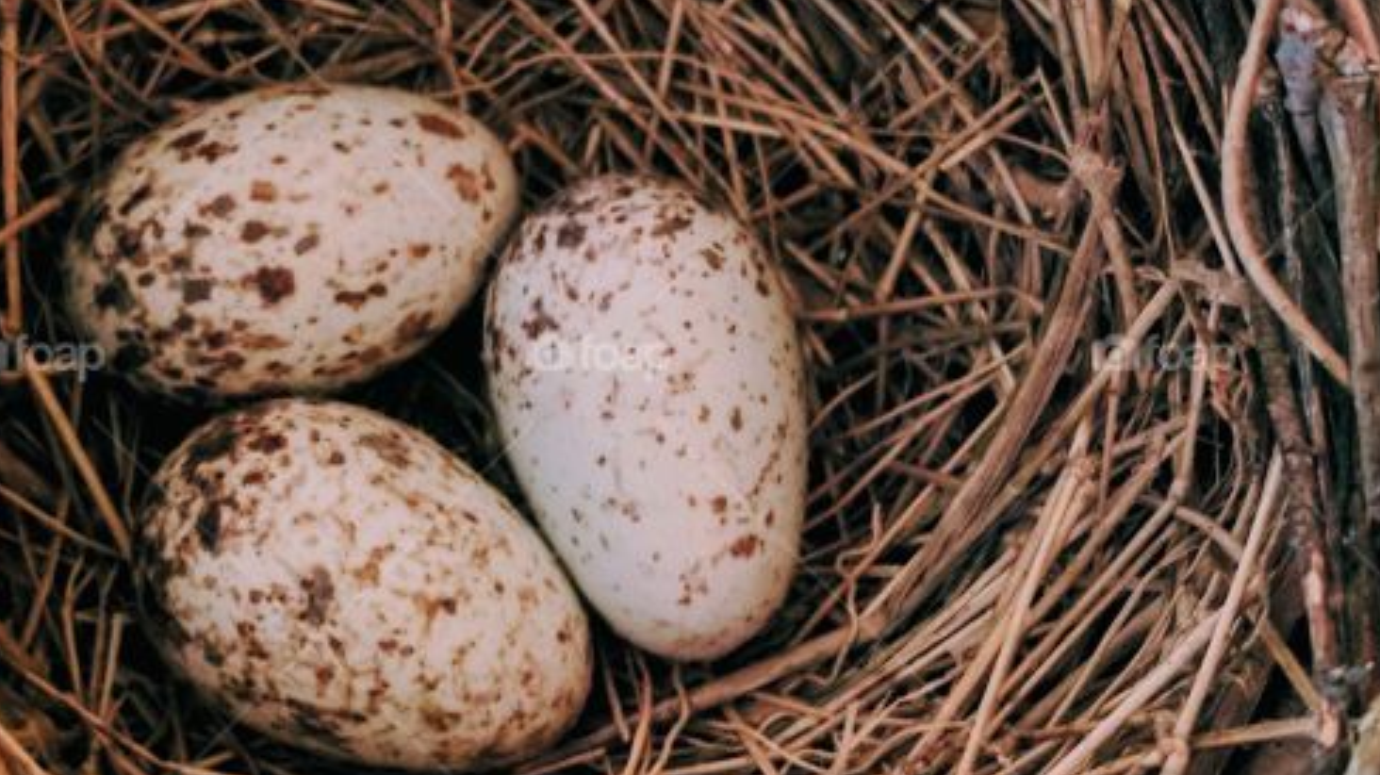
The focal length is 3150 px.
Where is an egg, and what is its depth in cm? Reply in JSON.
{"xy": [651, 411], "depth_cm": 15.5}
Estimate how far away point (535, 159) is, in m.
0.172
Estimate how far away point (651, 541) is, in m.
0.155
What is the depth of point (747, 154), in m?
0.169
